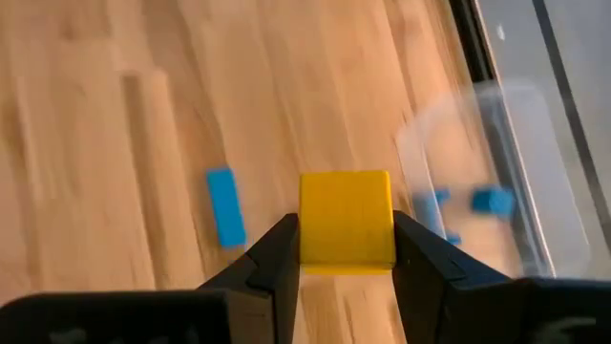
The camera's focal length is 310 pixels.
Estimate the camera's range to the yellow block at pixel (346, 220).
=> Roughly 9.5 cm.
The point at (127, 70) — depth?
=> Roughly 31.1 cm.
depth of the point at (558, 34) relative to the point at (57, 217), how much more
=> Approximately 134.4 cm.
